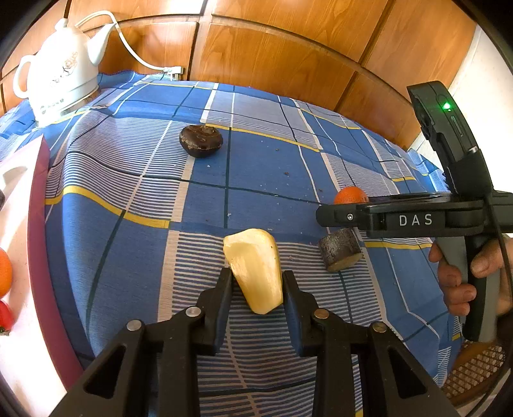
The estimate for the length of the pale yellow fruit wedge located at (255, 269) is 5 cm.
